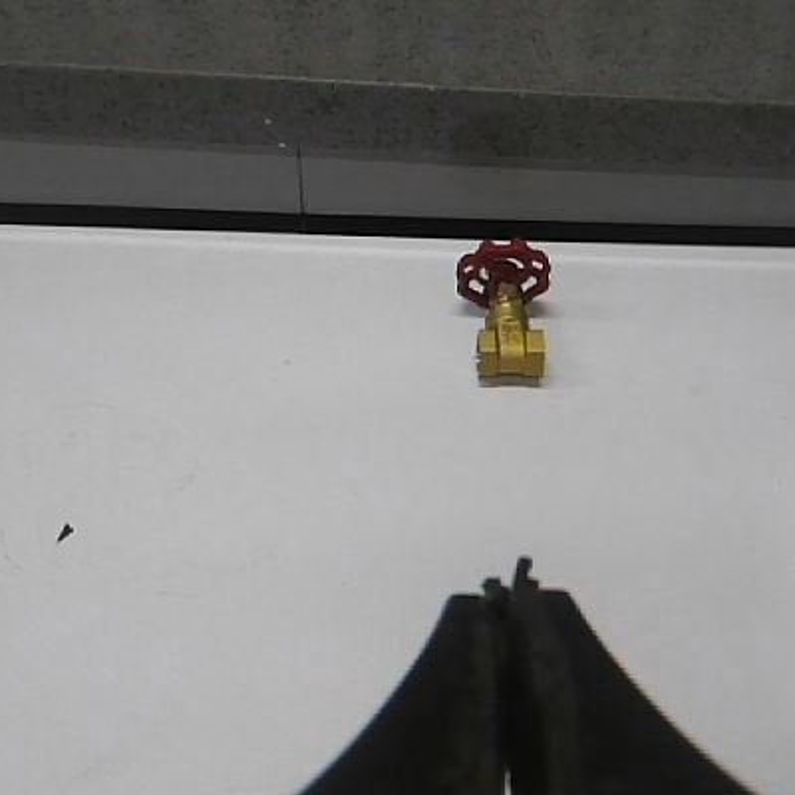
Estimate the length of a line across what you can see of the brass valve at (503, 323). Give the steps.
Actual size ≈ 7.5 cm
Endpoints: (503, 243), (503, 380)
Size in the image = 380 − 243 = 137 px
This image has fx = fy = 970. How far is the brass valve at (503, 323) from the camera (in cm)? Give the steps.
Distance = focal length × actual size ÷ size in the image = 970 × 7.5 ÷ 137 = 53.1 cm
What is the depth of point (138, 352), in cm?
50.0
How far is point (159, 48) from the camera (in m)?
0.52
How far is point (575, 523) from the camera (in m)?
0.44
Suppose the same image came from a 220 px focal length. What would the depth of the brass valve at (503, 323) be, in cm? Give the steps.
Distance = focal length × actual size ÷ size in the image = 220 × 7.5 ÷ 137 = 12.0 cm
